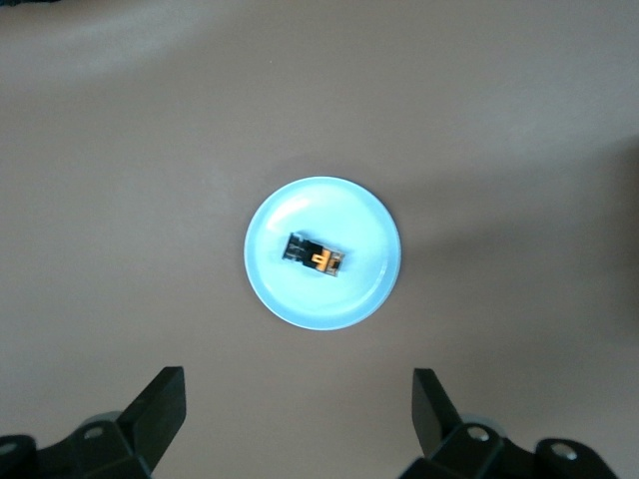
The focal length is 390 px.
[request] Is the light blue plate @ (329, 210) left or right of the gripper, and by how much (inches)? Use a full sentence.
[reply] The left/right gap between the gripper fingers and the light blue plate @ (329, 210) measures 0.7 inches to the right.
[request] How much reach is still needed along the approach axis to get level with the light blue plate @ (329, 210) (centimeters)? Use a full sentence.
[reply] The light blue plate @ (329, 210) lies ahead of the gripper tips, along the gripper axis, by 31.1 centimeters.
